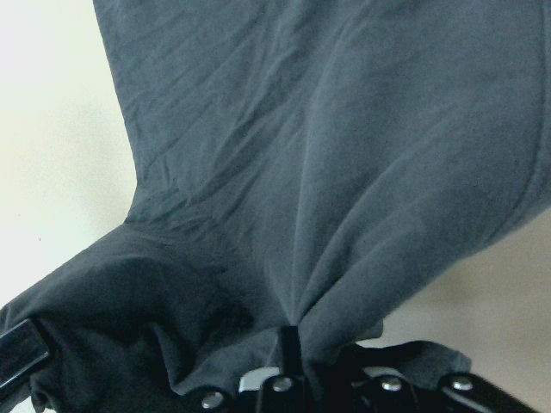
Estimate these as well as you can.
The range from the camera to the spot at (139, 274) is 24.5 centimeters.
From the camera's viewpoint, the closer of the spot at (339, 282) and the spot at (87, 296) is the spot at (339, 282).
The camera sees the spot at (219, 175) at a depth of 25.8 centimeters.
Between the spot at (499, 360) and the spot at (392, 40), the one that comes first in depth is the spot at (392, 40).
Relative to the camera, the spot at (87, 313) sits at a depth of 23.2 centimeters.
